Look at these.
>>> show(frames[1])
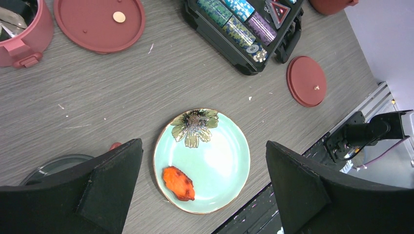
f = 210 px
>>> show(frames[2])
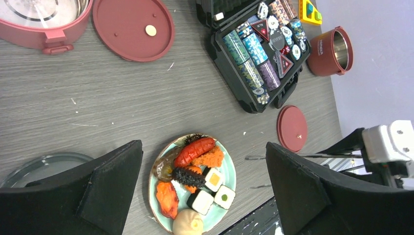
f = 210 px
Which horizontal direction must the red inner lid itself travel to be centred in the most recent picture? right
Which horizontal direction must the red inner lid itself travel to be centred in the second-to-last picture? left
